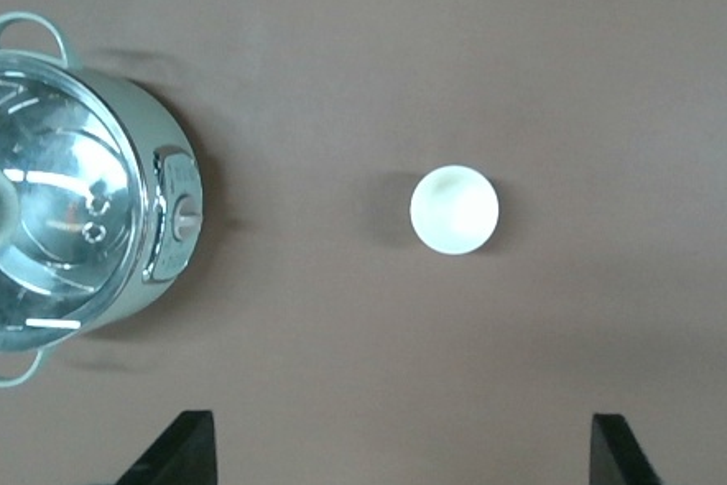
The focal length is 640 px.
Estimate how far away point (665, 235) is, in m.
0.65
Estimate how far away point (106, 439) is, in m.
0.66
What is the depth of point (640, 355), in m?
0.65
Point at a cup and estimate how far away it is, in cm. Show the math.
Position in the image: (454, 211)
Opposite edges: (408, 210), (499, 210)
Span in the image = 499 - 408 = 91 px
True span ~ 8.1 cm
Distance from the camera = focal length * true span / span in the image = 640 * 8.1 / 91 = 57.0 cm
